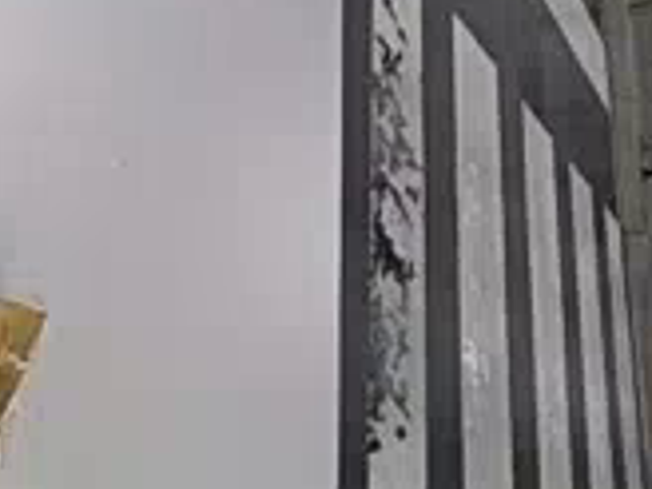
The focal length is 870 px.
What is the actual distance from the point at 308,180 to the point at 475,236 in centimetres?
286.2

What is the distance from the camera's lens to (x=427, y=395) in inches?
106.71

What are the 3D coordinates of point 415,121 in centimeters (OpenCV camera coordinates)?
(28.1, -40.4, 284.2)

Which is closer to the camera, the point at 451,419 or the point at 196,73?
the point at 196,73

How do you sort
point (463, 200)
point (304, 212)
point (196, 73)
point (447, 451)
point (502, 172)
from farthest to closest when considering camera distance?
point (502, 172) > point (463, 200) > point (447, 451) > point (304, 212) > point (196, 73)

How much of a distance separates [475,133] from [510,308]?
28.13 inches

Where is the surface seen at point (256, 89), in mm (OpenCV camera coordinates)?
(-37, -81, 447)

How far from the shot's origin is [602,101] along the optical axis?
6.19 meters

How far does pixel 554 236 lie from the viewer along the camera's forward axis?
4429mm

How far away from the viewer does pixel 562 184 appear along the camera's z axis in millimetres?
4673

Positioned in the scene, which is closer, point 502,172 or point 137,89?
point 137,89

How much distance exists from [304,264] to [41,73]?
20.5 centimetres

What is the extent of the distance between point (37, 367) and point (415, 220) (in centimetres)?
249.2

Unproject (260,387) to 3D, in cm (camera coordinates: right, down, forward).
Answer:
(-3.3, 6.9, 42.7)

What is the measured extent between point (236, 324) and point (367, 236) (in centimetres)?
202.6

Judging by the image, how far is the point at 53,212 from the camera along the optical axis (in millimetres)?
309

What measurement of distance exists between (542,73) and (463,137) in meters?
1.51

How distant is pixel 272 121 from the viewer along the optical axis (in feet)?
1.51

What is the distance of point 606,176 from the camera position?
593.5 cm

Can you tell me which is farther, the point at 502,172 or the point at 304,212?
the point at 502,172

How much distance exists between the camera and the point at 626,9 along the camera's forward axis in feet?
21.62

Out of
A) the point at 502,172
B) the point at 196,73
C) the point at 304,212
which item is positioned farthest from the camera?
the point at 502,172

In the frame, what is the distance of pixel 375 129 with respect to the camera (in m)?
2.54
